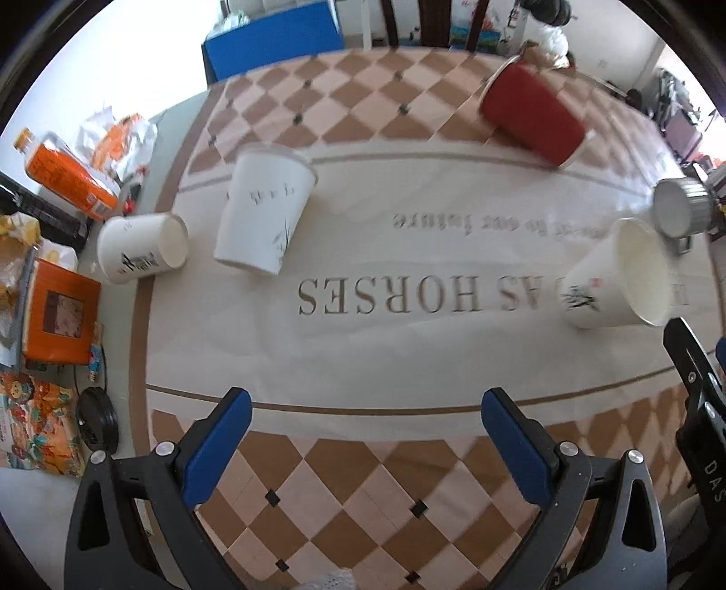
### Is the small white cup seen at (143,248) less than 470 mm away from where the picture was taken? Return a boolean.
True

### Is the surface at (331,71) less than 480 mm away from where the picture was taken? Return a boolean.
True

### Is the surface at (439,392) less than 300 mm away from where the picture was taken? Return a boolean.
True

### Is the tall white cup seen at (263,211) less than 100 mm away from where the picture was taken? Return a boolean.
False

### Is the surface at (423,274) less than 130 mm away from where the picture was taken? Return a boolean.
False

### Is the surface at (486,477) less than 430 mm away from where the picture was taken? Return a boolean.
True

